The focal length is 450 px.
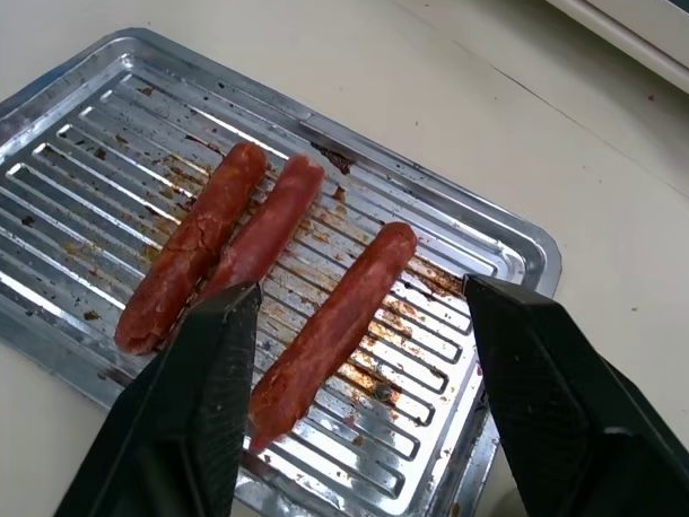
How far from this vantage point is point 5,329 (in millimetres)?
149

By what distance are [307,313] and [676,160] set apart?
0.21 metres

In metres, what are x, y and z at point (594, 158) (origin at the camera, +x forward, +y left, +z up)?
(0.225, -0.127, 0.051)

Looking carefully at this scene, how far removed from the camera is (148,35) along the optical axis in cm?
20.7

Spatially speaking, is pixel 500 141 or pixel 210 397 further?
pixel 500 141

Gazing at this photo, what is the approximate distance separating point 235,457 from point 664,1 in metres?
0.24

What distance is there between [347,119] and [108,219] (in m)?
0.12

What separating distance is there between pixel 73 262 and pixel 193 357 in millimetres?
126

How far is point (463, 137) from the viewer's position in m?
0.22

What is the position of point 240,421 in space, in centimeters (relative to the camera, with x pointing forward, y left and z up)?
(8.3, 2.0, -3.1)

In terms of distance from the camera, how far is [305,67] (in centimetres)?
22.7

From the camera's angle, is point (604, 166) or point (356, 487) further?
point (604, 166)

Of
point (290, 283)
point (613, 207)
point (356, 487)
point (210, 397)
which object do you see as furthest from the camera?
point (613, 207)

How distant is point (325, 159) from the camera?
0.20 m

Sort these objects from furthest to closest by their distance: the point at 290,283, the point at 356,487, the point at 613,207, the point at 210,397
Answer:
the point at 613,207 → the point at 290,283 → the point at 356,487 → the point at 210,397

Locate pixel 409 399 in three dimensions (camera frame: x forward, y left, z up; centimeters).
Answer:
(16.1, -2.4, -5.1)

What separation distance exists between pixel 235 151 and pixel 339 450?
0.12 metres

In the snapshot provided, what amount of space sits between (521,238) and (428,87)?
0.10 meters

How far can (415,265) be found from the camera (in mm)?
181

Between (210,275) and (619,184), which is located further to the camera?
(619,184)

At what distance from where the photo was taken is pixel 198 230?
0.16m

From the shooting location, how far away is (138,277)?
0.17 m

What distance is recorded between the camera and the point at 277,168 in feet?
0.62
